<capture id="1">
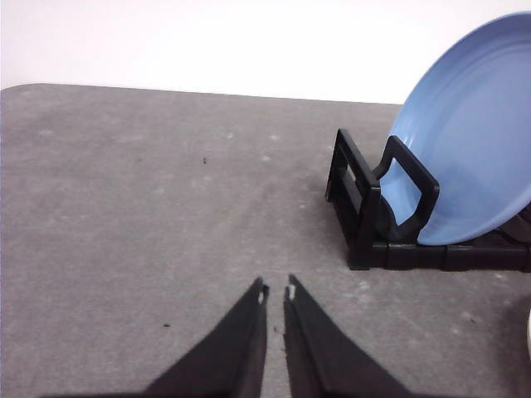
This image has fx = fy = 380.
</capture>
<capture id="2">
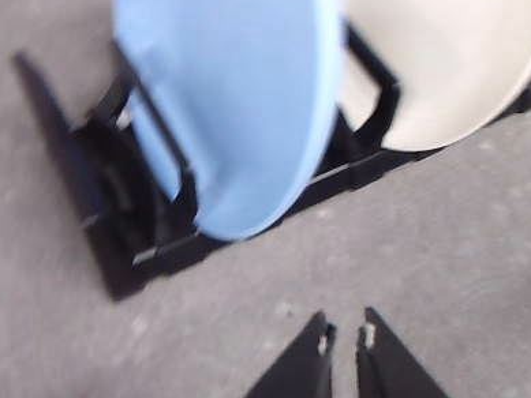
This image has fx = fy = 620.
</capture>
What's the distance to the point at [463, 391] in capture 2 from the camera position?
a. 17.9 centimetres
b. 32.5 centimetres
b
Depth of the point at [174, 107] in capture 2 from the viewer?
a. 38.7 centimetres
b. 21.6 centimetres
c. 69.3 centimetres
a
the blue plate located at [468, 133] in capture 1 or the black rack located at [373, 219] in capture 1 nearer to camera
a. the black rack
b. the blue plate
a
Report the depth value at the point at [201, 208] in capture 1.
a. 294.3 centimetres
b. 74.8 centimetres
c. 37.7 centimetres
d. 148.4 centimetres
c
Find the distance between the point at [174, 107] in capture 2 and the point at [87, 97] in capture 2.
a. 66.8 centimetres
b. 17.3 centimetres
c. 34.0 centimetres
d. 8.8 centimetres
d
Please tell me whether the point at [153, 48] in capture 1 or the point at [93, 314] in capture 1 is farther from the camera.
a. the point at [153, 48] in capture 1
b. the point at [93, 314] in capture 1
a
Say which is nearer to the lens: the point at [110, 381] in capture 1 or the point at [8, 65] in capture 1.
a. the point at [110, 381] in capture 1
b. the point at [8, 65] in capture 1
a
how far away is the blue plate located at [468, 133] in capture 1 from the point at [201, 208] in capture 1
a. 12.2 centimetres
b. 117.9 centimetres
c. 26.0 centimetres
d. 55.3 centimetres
c
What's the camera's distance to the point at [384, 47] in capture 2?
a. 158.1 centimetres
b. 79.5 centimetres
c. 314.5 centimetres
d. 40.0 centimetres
d
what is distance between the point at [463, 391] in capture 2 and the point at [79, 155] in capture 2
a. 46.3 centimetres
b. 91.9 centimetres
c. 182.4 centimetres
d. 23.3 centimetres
d
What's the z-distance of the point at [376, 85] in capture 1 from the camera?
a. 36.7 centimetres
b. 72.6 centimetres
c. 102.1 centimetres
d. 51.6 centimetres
b
